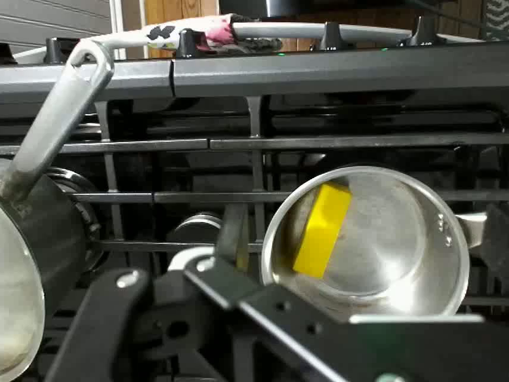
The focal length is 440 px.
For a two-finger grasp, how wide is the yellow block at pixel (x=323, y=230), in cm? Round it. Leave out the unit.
3
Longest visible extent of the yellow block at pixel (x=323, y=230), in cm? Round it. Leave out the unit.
9
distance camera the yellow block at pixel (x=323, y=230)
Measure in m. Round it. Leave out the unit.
0.38
